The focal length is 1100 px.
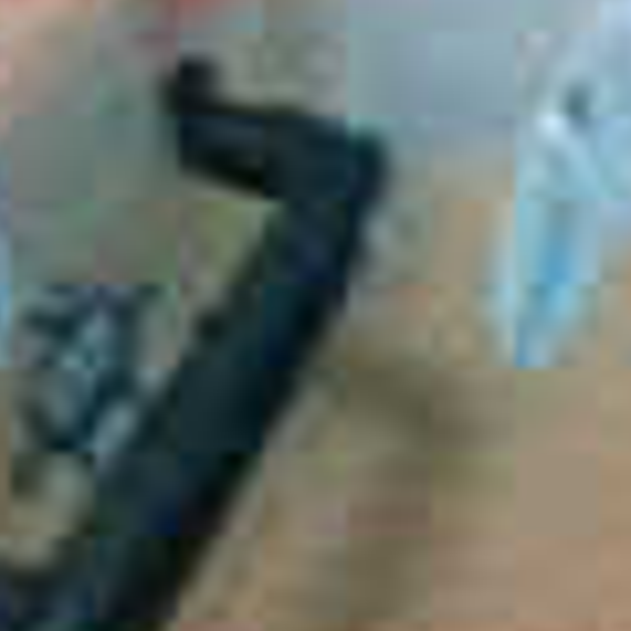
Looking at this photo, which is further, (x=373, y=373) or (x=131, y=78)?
(x=373, y=373)

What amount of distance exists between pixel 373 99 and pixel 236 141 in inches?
7.38

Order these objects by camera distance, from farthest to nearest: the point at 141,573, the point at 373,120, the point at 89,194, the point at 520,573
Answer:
1. the point at 373,120
2. the point at 520,573
3. the point at 89,194
4. the point at 141,573

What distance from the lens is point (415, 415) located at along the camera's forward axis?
460 mm

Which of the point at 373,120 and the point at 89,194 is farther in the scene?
the point at 373,120

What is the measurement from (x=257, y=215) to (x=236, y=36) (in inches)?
2.92

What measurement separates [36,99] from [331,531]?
0.685 feet

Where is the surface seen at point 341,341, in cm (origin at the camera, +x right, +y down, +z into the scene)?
(1.1, 1.2, 48.4)

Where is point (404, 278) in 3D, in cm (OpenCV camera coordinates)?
(4.0, -1.7, 49.8)

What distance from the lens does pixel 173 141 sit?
38.5 centimetres

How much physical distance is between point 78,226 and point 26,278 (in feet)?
0.088

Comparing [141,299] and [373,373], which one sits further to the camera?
[373,373]

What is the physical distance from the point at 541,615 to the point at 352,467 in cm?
9.3

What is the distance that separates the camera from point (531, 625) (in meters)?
0.409

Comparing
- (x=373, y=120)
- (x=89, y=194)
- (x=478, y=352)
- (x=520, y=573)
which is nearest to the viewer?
(x=89, y=194)

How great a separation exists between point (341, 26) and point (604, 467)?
0.790 ft

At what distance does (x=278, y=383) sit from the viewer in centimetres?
32.6

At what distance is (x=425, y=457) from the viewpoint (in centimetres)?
44.9

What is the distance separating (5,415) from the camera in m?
0.346

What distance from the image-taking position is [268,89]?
1.397 ft

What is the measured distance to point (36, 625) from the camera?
27.8cm

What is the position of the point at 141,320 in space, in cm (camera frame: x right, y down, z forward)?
(-6.3, 0.2, 40.0)

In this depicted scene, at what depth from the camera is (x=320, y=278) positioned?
13.21 inches
